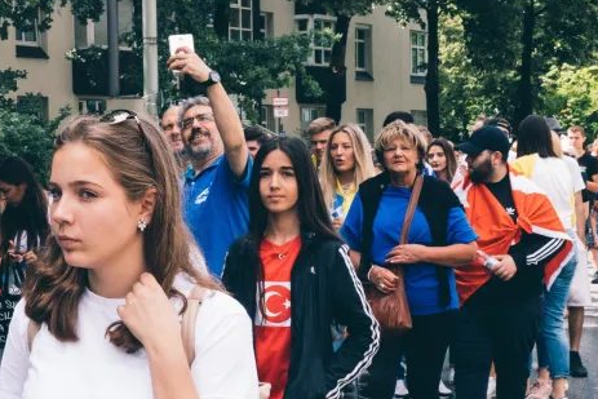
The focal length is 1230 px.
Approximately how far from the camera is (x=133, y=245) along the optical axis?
8.32 feet

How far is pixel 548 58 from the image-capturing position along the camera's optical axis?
37565mm

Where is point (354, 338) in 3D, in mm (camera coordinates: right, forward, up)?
(233, 5150, -585)

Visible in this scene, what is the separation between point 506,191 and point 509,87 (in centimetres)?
3344

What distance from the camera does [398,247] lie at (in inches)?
264

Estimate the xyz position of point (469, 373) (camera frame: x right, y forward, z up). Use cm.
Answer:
(104, 749, -106)

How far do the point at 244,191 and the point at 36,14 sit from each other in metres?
16.5

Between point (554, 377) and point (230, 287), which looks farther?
point (554, 377)

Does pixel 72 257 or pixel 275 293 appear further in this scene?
pixel 275 293

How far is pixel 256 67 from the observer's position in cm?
2310

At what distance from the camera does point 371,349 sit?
5.14 m

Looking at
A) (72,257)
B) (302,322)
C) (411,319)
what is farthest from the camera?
(411,319)

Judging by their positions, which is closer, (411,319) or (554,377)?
(411,319)

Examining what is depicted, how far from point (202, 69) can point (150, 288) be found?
2.52 metres

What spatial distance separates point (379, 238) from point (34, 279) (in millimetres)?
4283

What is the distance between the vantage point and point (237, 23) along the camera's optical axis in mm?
38481

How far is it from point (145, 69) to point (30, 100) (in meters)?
8.72

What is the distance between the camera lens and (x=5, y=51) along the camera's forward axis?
31.5 meters

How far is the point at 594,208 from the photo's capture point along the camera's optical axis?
11724 millimetres

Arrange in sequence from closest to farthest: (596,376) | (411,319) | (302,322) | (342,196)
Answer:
(302,322), (411,319), (342,196), (596,376)

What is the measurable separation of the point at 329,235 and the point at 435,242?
1755mm

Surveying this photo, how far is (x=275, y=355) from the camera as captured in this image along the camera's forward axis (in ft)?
16.3

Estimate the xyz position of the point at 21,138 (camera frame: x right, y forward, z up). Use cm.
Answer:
(-453, 1994, 99)
